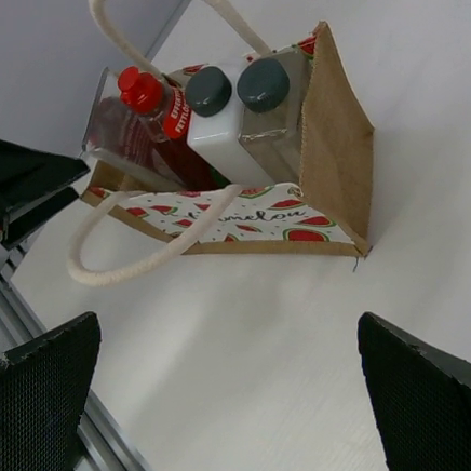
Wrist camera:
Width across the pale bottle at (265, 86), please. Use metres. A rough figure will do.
0.04 m

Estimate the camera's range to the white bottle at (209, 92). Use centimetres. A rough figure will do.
31 cm

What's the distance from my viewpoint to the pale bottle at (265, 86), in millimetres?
283 mm

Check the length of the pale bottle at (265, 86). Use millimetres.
91 mm

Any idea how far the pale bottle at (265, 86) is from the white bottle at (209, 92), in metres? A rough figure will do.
0.05 m

